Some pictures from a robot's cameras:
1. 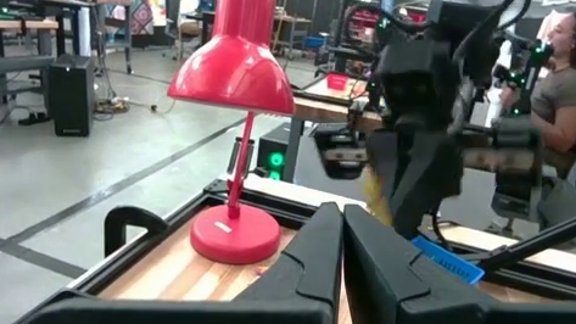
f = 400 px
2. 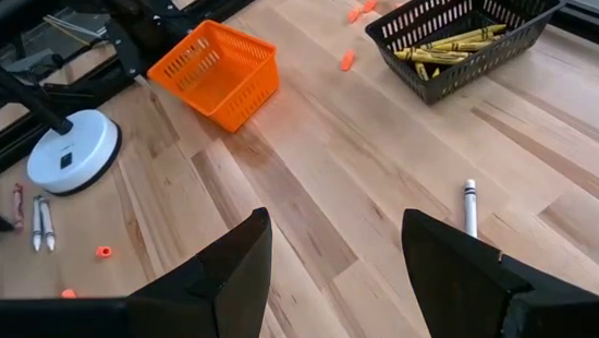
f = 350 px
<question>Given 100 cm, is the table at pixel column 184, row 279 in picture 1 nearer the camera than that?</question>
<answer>Yes</answer>
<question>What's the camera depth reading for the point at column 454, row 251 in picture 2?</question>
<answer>Around 7 cm.</answer>
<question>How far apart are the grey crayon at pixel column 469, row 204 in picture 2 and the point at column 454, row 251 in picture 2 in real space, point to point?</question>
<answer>Just about 25 cm.</answer>
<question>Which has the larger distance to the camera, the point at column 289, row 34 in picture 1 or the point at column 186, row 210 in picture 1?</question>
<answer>the point at column 289, row 34 in picture 1</answer>
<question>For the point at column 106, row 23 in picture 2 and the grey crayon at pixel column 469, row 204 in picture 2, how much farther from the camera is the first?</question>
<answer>The point at column 106, row 23 in picture 2 is 35 cm farther back.</answer>
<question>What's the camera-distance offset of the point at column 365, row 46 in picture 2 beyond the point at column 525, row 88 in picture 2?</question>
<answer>Around 10 cm, I think.</answer>
